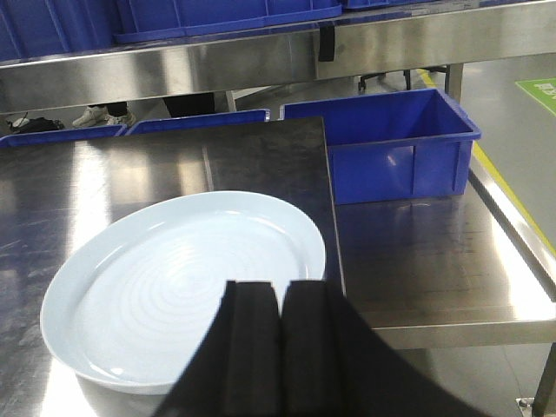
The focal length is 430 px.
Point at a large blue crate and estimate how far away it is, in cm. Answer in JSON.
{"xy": [400, 145], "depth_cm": 103.7}
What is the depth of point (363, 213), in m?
1.119
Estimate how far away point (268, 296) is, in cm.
10.5
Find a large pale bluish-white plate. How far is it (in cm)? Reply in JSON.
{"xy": [130, 306], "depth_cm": 29.5}
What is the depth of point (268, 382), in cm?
7.9
